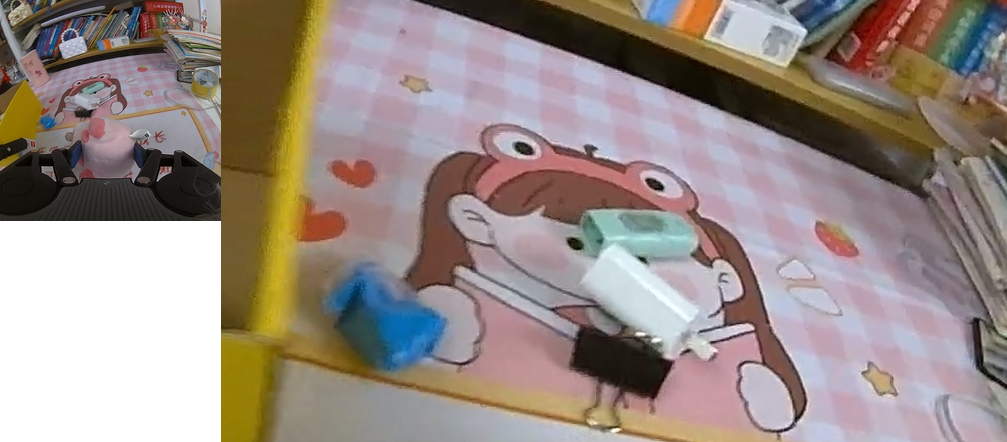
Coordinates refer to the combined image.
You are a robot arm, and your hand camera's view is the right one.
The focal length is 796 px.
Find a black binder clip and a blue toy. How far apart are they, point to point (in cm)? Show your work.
Black binder clip: at (620, 366), depth ≈ 34.8 cm
Blue toy: at (385, 320), depth ≈ 29.6 cm
Offset across the image ≈ 9.5 cm
Depth offset = 34.8 - 29.6 = 5.2 cm
Total distance = sqrt(offset across the image^2 + depth offset^2) = sqrt(9.5^2 + 5.2^2) = 10.8 cm
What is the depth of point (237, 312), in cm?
29.9
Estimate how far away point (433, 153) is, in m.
0.43
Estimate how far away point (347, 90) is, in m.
0.45
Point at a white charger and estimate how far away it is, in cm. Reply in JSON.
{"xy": [640, 291], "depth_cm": 34.5}
